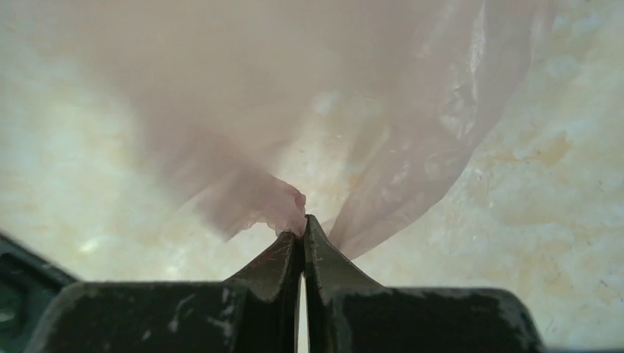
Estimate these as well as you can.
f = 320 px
3D distance between pixel column 472, row 139 and pixel column 420, row 24 ... 73 millimetres
estimated depth of pixel column 472, row 139 ... 187 millimetres
closest between pixel column 474, row 265 and pixel column 420, row 24 ... pixel column 420, row 24
pixel column 417, row 215 depth (from camera) ... 206 millimetres
